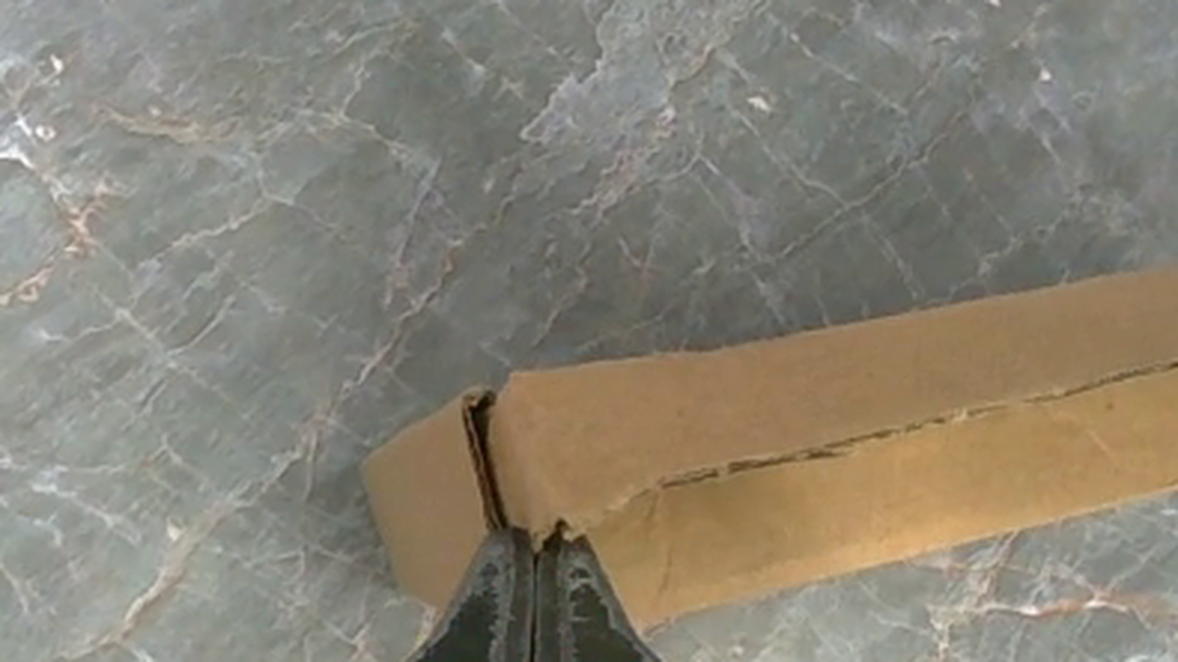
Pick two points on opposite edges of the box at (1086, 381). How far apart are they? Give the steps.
Physical size ≈ 3.0 cm
Endpoints: (1070, 283), (1107, 504)
Size in pixels = √((1107 - 1070)² + (504 - 283)²) = 224 px
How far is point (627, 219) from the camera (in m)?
0.302
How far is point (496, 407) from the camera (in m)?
0.160
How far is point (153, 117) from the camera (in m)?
0.282
